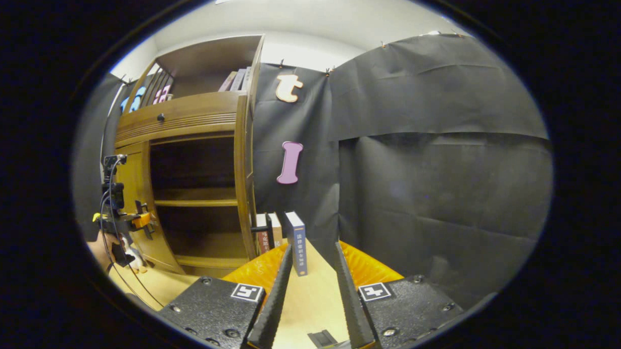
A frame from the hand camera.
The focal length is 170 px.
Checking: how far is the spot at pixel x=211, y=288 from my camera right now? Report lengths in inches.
Its depth is about 2.1 inches.
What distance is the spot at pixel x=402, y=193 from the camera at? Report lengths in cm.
It's about 65.6 centimeters away.
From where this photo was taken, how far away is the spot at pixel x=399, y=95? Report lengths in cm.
Maybe 59.8 centimeters.
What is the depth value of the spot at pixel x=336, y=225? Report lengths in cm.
Close to 129.1 centimeters.
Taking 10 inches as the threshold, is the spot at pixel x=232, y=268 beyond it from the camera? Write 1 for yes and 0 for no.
1
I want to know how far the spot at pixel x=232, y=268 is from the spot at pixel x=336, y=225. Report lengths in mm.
The distance is about 990 millimeters.
